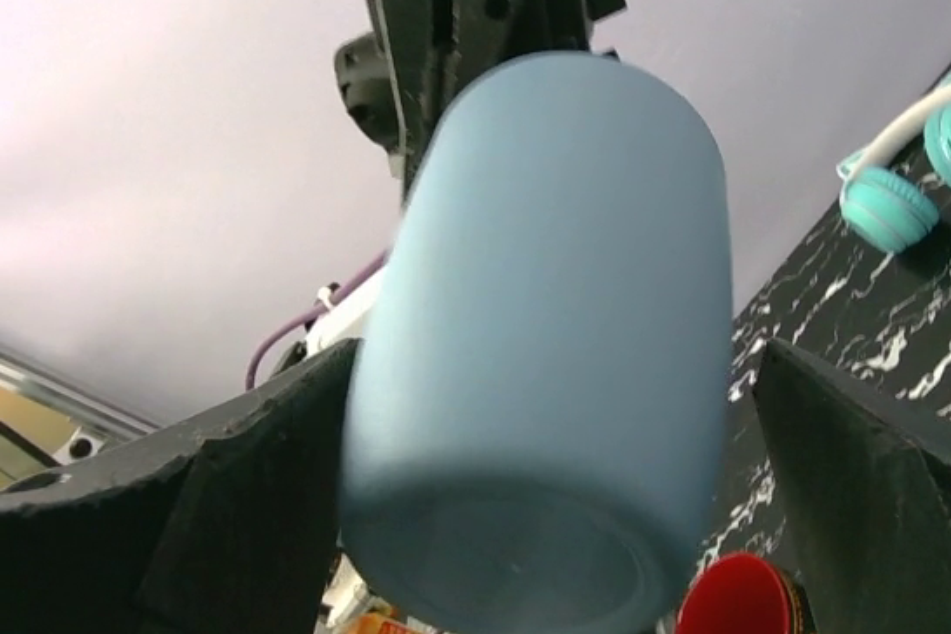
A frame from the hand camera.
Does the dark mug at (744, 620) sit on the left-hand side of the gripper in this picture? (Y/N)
N

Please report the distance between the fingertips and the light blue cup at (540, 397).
Around 2.4 inches

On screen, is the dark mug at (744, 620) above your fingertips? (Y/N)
N

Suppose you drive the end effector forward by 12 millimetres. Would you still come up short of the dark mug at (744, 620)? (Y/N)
Y

